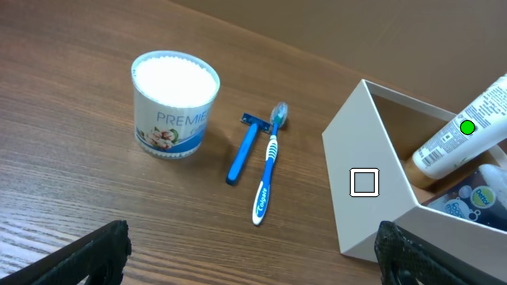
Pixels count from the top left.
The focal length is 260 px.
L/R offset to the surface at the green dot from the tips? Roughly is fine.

right 26 centimetres

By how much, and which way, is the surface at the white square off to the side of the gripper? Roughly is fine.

right 11 centimetres

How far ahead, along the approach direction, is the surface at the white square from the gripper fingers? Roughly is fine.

roughly 15 centimetres

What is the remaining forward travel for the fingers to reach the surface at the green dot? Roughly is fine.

roughly 22 centimetres

